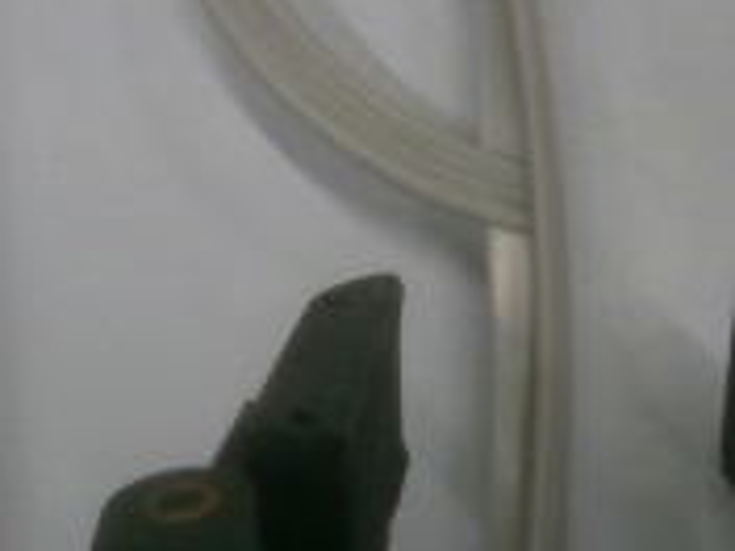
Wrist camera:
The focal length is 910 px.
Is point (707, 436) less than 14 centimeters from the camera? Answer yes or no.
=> Yes
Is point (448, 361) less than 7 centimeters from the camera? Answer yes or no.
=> No
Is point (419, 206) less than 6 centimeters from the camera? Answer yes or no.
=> No
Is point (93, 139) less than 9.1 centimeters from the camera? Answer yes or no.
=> No
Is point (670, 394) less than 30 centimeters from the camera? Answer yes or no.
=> Yes
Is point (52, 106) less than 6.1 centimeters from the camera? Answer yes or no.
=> No
